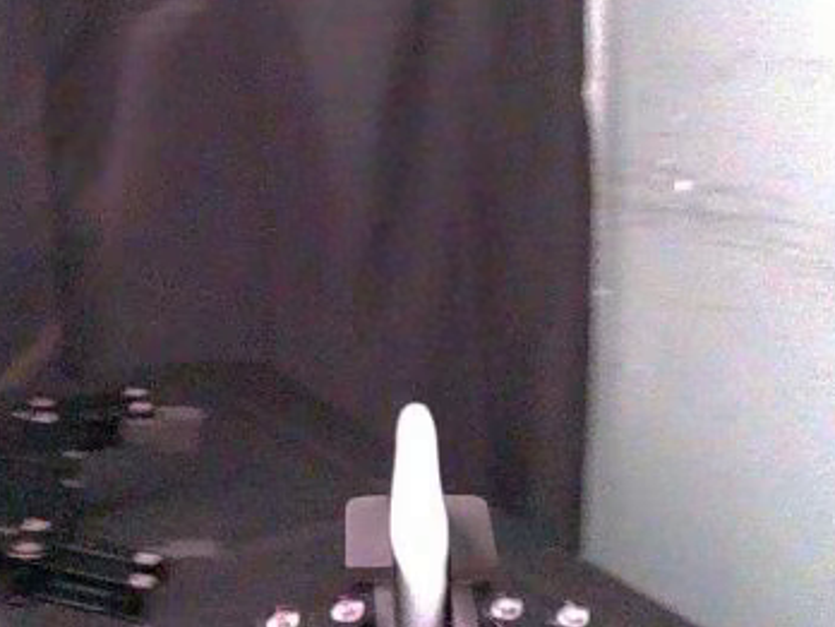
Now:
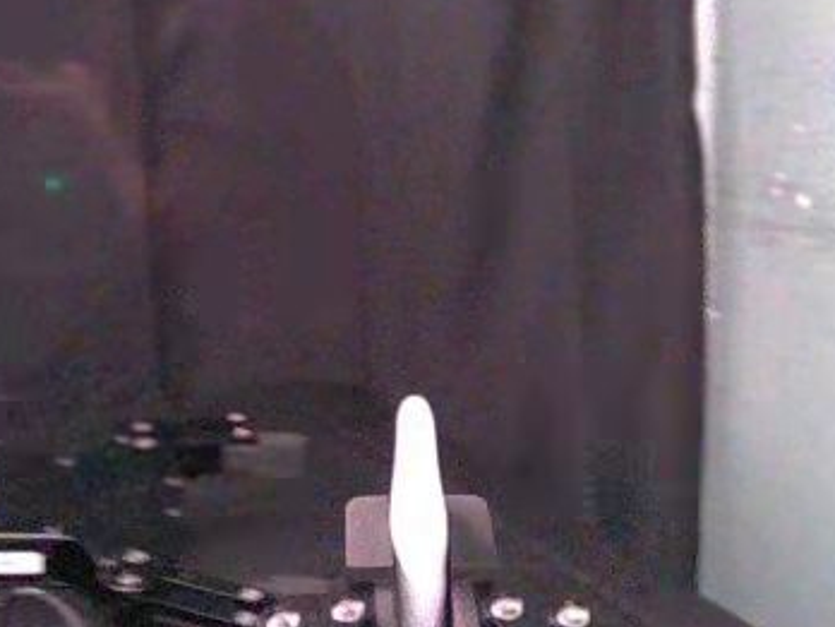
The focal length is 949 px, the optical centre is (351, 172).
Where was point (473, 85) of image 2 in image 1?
[376, 69]
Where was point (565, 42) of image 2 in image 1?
[464, 29]
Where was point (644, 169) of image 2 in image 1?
[537, 153]
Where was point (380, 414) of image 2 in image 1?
[280, 390]
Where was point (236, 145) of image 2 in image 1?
[140, 125]
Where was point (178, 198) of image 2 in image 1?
[81, 177]
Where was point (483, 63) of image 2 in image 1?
[385, 49]
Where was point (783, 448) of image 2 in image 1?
[660, 417]
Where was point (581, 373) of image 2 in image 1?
[476, 349]
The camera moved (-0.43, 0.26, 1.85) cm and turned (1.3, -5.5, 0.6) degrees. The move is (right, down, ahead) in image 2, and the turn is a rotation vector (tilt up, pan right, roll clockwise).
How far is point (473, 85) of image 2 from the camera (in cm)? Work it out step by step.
Match in image 1: (376, 69)
Lens distortion: small
With the camera's turn undone = (376, 69) rotated by (-1.3, 5.5, -0.6) degrees = (467, 89)
Shift in x = 467 - 473 = -6 px, too small to triangulate
Depth by eye ≈ 85.9 cm
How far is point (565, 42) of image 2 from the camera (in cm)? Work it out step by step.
Match in image 1: (464, 29)
Lens distortion: small
With the camera's turn undone = (464, 29) rotated by (-1.3, 5.5, -0.6) degrees = (556, 47)
Shift in x = 556 - 565 = -9 px, too small to triangulate
Depth by eye ≈ 85.6 cm
